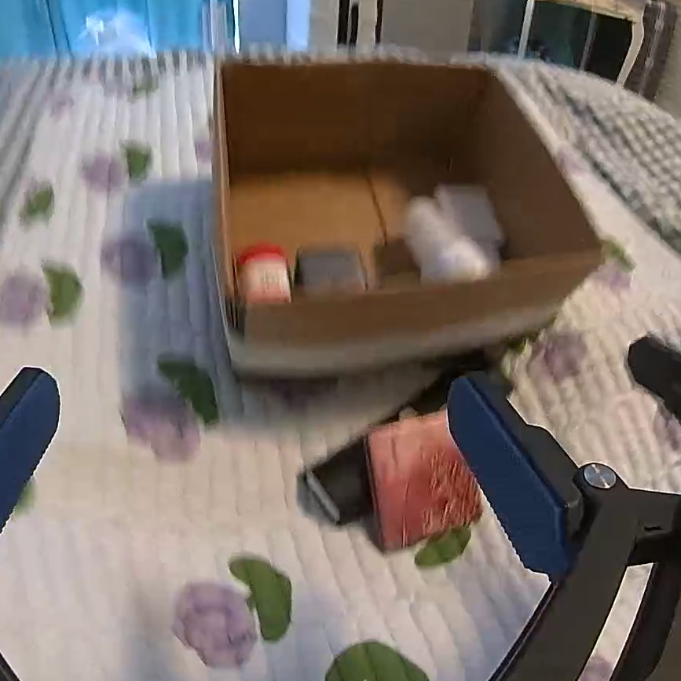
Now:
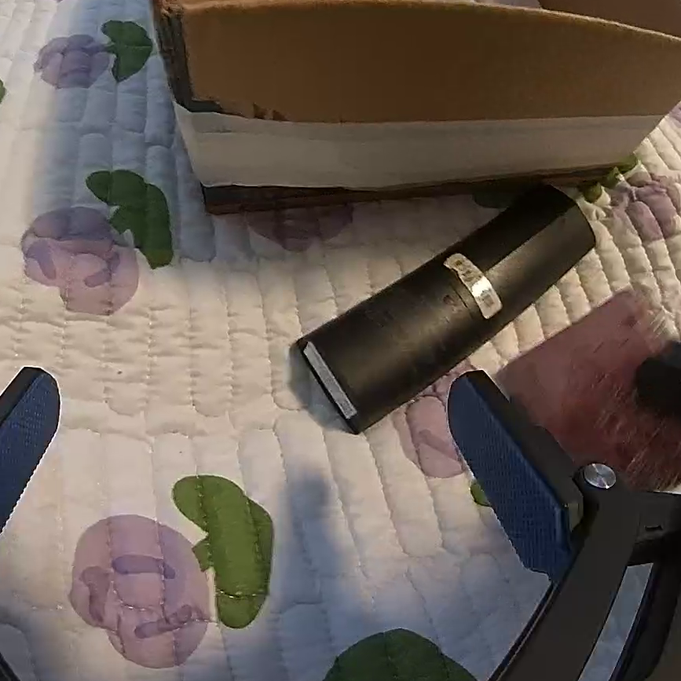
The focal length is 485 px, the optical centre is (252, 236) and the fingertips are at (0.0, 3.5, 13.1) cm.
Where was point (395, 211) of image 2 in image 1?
[366, 378]
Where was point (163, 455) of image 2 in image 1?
[221, 544]
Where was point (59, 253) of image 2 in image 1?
[146, 420]
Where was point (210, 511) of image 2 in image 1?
[252, 576]
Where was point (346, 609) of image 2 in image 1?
[339, 630]
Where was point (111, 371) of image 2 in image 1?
[187, 497]
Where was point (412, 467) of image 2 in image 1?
[376, 548]
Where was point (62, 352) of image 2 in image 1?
[156, 486]
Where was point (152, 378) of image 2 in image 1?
[212, 499]
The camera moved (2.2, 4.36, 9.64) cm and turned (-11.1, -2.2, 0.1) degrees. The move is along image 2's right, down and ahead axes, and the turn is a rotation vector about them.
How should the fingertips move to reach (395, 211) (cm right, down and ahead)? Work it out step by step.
In image 1: (366, 378)
Lens distortion: too large to triangulate
Depth by eye ≈ 20.2 cm
Right of the camera ≈ 6.2 cm
Down from the camera ≈ -1.1 cm
From the fingertips = (right, down, depth) − fingertips = (6.2, -1.1, 20.2) − (0.0, 3.5, 13.1) = (6.2, -4.6, 7.1) cm
Would closing now pinch that exact spot? no
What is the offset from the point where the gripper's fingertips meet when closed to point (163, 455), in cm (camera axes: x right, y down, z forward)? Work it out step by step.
In image 1: (221, 544)
Lens distortion: significant, but it mostly cancels in the depth
With the camera's turn undone = (221, 544) rotated by (11.1, 2.2, -0.1) degrees = (242, 425)
Parallax in x = 242 − 163 = 79 px
Pixels from centre = 242 − 252 = -10 px
Depth = (focal length × move right − pixels from centre × move ahead) ÷ parallax = (485 × 2.2 − (-10) × 9.64) ÷ 79 = (1067 − (-96.4)) ÷ 79 = 1163.4 ÷ 79 = 14.7 cm
Right of the camera ≈ -2.9 cm
Down from the camera ≈ 7.3 cm
From the fingertips = (right, down, depth) − fingertips = (-2.9, 7.3, 14.7) − (0.0, 3.5, 13.1) = (-2.9, 3.8, 1.6) cm
Would closing now pinch that exact spot? no
